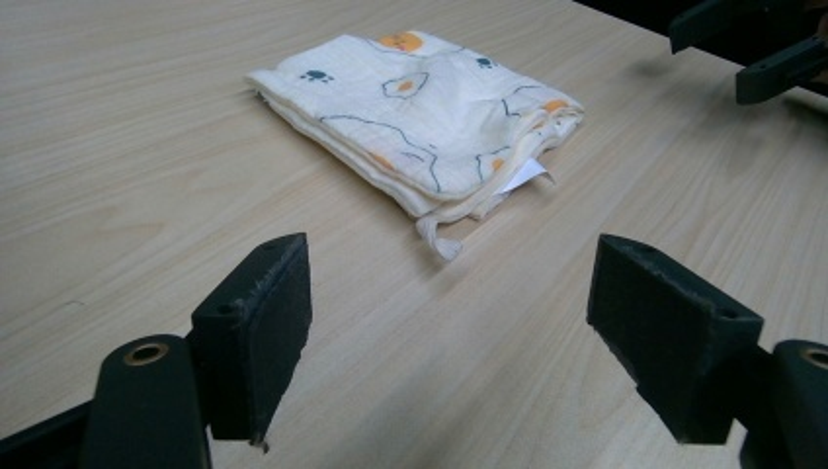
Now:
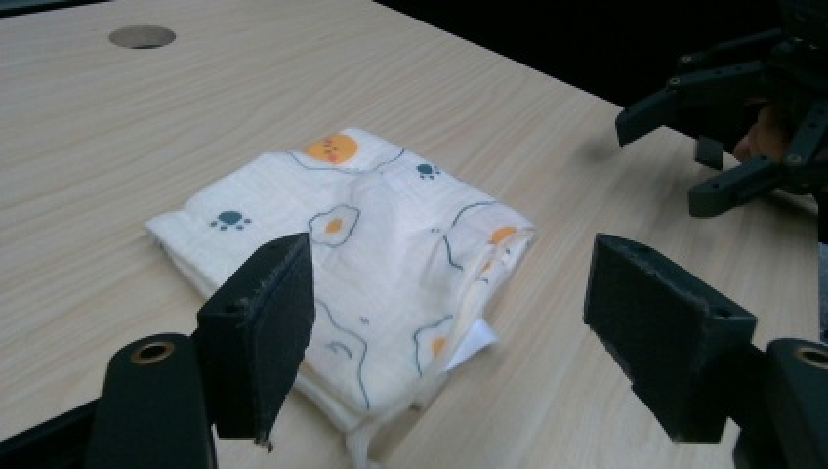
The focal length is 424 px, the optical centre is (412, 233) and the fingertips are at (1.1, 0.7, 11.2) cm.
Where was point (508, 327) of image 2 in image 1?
[559, 177]
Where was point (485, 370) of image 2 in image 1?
[535, 204]
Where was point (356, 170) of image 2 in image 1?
[422, 56]
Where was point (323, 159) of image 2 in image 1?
[393, 47]
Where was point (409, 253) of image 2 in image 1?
[470, 111]
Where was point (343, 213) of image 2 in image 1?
[413, 78]
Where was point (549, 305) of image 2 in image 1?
[595, 169]
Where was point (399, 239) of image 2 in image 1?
[462, 101]
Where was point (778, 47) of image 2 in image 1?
out of view
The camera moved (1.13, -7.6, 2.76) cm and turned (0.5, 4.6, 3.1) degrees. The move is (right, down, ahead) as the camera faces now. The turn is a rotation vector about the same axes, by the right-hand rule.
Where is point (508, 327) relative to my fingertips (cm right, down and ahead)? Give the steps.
Match in image 1: (559, 177)
Lens distortion: small
With the camera's turn undone = (559, 177) rotated by (-0.5, -4.6, -3.1) degrees = (519, 175)
Disparity in y = 175 - 327 = -152 px
Pixels from centre = 175 - 233 = -58 px
Depth = (focal length * move down - pixels from centre * move ahead) / disparity = (424 * (-7.6) - (-58) * 2.76) / (-152) = (-3222.4 - (-160.08)) / (-152) = -3062.32 / (-152) = 20.1 cm
Right of the camera = (x - centre x) * depth / focal length = (508 - 412) * 20.1 / 424 = 4.6 cm
Down from the camera = (y - centre y) * depth / focal length = (327 - 233) * 20.1 / 424 = 4.5 cm
From the fingertips = (right, down, depth) - fingertips = (4.6, 4.5, 20.1) - (1.1, 0.7, 11.2) = (3.5, 3.8, 8.9) cm
Between the fingers? no
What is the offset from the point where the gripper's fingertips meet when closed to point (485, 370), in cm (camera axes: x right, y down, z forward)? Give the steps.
Match in image 1: (535, 204)
Lens distortion: small
With the camera's turn undone = (535, 204) rotated by (-0.5, -4.6, -3.1) degrees = (497, 203)
Disparity in y = 203 - 370 = -167 px
Pixels from centre = 203 - 233 = -30 px
Depth = (focal length * move down - pixels from centre * move ahead) / disparity = (424 * (-7.6) - (-30) * 2.76) / (-167) = (-3222.4 - (-82.8)) / (-167) = -3139.6 / (-167) = 18.8 cm
Right of the camera = (x - centre x) * depth / focal length = (485 - 412) * 18.8 / 424 = 3.2 cm
Down from the camera = (y - centre y) * depth / focal length = (370 - 233) * 18.8 / 424 = 6.1 cm
From the fingertips = (right, down, depth) - fingertips = (3.2, 6.1, 18.8) - (1.1, 0.7, 11.2) = (2.1, 5.4, 7.6) cm
Between the fingers? no
